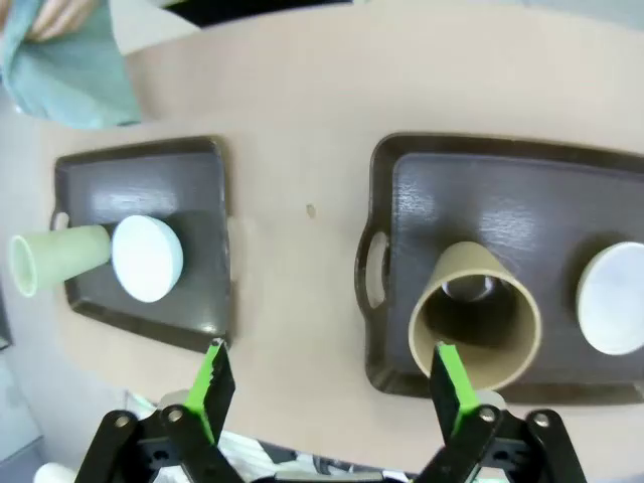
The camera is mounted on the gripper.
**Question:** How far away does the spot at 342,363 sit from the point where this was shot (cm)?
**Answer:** about 43.9 cm

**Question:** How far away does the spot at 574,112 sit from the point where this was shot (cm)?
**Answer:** about 29.7 cm

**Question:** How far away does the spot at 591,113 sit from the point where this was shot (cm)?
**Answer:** about 29.0 cm

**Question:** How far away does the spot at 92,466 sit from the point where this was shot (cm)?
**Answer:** about 6.9 cm

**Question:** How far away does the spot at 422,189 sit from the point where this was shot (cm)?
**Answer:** about 36.5 cm

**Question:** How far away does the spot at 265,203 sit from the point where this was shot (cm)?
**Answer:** about 42.7 cm

